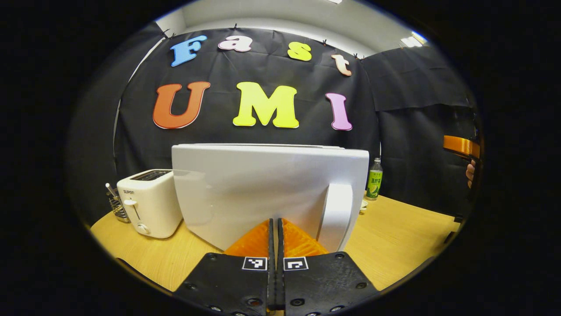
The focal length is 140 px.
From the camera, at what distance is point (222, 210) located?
17.4 cm

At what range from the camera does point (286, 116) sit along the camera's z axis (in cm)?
69.9

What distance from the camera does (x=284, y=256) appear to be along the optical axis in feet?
0.248

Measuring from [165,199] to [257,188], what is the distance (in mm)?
256

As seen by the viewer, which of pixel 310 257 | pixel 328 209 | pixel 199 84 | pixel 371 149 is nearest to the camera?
pixel 310 257

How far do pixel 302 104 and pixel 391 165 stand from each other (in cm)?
79.3

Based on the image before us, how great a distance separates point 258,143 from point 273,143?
7.4 cm

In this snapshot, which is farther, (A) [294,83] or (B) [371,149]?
(B) [371,149]

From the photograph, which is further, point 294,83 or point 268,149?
point 294,83

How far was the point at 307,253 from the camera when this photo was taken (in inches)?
3.06

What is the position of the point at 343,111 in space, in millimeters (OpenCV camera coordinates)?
(409, -346, 765)

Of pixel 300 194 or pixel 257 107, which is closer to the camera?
pixel 300 194

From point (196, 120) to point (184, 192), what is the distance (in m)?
0.504

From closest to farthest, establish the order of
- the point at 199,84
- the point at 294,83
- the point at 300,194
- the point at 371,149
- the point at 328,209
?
the point at 328,209 → the point at 300,194 → the point at 199,84 → the point at 294,83 → the point at 371,149

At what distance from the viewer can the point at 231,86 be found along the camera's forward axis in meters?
0.606

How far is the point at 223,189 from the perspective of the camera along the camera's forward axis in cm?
16.6

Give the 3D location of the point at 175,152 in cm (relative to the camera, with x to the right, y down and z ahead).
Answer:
(-17.8, -1.4, 19.3)

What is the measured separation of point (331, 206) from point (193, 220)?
253 mm

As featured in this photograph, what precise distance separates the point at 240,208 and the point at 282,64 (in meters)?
0.910

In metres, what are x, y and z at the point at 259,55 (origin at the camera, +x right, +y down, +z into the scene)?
(-0.117, -0.725, 0.630)

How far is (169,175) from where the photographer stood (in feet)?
0.899

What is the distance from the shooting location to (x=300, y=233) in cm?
10.9

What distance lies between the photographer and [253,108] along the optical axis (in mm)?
655
